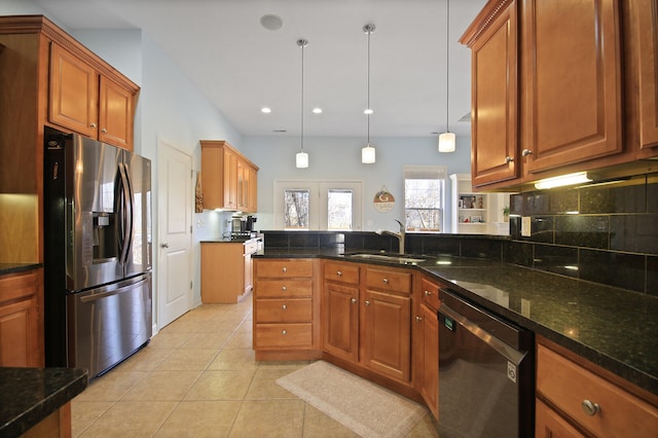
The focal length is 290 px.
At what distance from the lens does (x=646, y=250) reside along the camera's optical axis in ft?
3.83

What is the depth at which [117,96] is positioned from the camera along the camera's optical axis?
260 centimetres

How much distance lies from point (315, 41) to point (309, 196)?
3569 mm

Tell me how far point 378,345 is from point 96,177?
7.91 feet

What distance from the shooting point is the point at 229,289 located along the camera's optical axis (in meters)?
4.21

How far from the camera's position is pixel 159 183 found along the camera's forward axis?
3.16 m

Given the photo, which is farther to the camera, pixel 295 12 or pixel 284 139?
pixel 284 139

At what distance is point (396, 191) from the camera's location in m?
6.29

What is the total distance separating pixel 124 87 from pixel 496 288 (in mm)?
3342

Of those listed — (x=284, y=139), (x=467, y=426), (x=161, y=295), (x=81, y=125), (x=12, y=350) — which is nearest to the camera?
(x=467, y=426)

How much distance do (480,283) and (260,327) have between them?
70.5 inches

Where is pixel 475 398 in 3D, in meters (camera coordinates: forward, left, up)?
(1.21, -0.61, -0.75)

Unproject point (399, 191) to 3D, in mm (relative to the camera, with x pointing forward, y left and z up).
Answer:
(6293, -1530, 592)

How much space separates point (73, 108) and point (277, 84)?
2.41 meters

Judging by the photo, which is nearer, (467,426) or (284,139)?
(467,426)

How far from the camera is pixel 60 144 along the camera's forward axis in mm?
1983

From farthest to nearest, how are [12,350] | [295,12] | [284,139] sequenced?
1. [284,139]
2. [295,12]
3. [12,350]

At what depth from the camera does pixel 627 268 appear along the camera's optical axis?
1231 millimetres

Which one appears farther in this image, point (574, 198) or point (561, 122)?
point (574, 198)

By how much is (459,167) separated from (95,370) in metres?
6.58

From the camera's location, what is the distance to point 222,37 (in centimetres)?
297

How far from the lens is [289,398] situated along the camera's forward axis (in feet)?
6.49

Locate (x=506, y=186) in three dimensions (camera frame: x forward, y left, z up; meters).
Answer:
(1.63, -1.00, 0.18)
